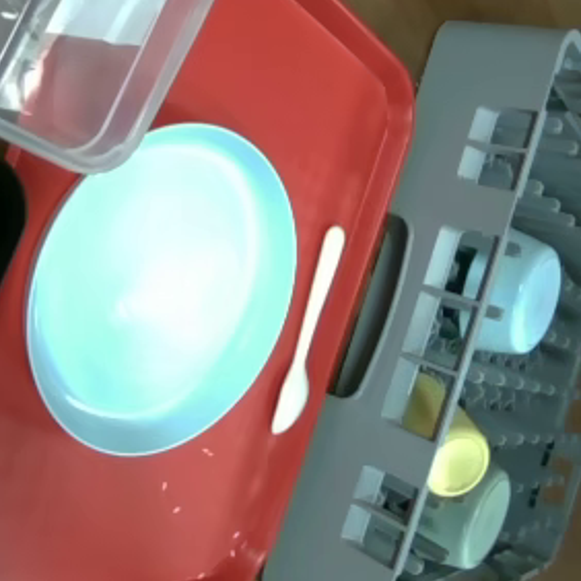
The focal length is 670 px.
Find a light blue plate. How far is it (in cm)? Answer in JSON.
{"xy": [165, 266], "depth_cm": 37.7}
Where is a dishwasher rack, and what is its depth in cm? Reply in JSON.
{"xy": [526, 161], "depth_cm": 47.7}
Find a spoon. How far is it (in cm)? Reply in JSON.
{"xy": [293, 398], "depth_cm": 48.8}
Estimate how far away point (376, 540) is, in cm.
47.1
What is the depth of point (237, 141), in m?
0.380
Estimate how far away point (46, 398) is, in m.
0.329
